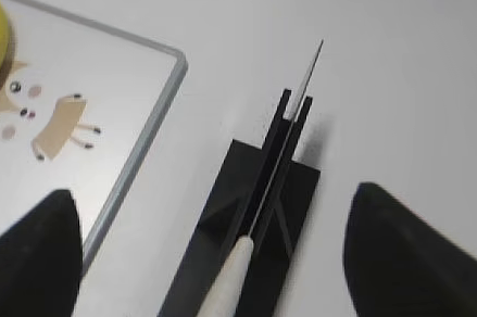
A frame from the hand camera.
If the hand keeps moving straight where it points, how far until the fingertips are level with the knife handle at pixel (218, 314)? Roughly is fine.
10 cm.
